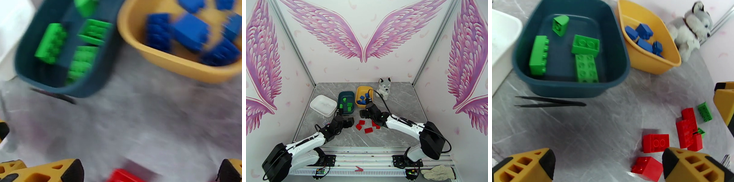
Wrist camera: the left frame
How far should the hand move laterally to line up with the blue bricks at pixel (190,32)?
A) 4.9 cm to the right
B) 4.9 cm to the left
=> A
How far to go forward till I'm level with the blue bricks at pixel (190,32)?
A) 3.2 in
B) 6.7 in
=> B
